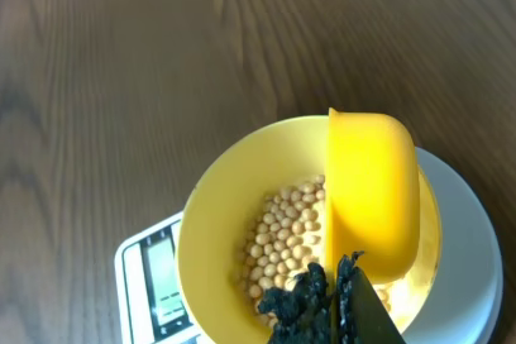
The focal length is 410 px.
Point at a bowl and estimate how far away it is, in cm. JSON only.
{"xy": [277, 157], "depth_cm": 22.5}
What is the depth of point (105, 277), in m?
0.279
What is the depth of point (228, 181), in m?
0.214
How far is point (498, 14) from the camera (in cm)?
33.7
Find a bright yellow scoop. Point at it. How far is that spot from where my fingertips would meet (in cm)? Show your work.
Where the fingertips would meet: pixel (319, 307), depth ≈ 9.5 cm
Bright yellow scoop: pixel (372, 176), depth ≈ 12.5 cm
Forward = object depth - fingertip depth = 12.5 - 9.5 = 3.0 cm
Right of the fingertips ≈ 1.6 cm
Down from the fingertips ≈ -2.9 cm
Straight-line distance = √(forward² + right² + down²) = √(3.0² + 1.6² + (-2.9)²) = 4.5 cm
